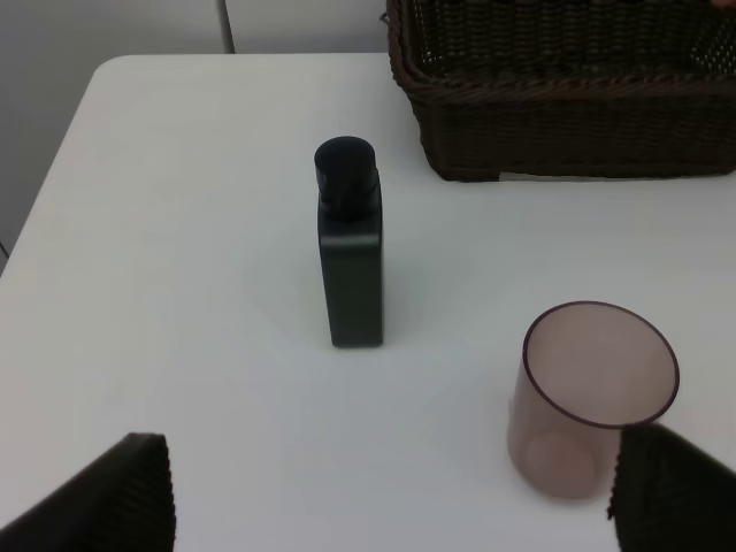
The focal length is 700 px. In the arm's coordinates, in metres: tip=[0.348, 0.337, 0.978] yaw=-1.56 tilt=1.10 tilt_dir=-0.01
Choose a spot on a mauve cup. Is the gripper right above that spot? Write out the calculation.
Mauve cup: pixel (599, 373)
Spot straight below the gripper: below the image
Gap right in the image: about 0.120 m
Gap up in the image: about 0.134 m
Image right, in the arm's axes = (cos(yaw), sin(yaw)) = (cos(-1.56), sin(-1.56)) = (0.011, -1.000)
Image up, in the arm's axes = (-sin(yaw), cos(yaw)) = (1.000, 0.011)
Move = gap right * image right + gap up * image up = 0.120 * (0.011, -1.000) + 0.134 * (1.000, 0.011) = (0.135, -0.119) m
New position = tip + move = (0.348, 0.337) + (0.135, -0.119) = (0.483, 0.218) m
Length of the move = sqrt(0.135^2 + (-0.119)^2) = 0.180 m
Lined up (within 0.02 m)? 0.180 >= 0.02, so no
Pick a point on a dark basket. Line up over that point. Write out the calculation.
Dark basket: pixel (530, 86)
Spot straight below the gripper: below the image
Gap right in the image: about 0.106 m
Gap up in the image: about 0.325 m
Image right, in the arm's axes = (cos(yaw), sin(yaw)) = (cos(-1.56), sin(-1.56)) = (0.011, -1.000)
Image up, in the arm's axes = (-sin(yaw), cos(yaw)) = (1.000, 0.011)
Move = gap right * image right + gap up * image up = 0.106 * (0.011, -1.000) + 0.325 * (1.000, 0.011) = (0.326, -0.102) m
New position = tip + move = (0.348, 0.337) + (0.326, -0.102) = (0.674, 0.235) m
Length of the move = sqrt(0.326^2 + (-0.102)^2) = 0.342 m
Already lined up (within 0.02 m)? 0.342 >= 0.02, so no
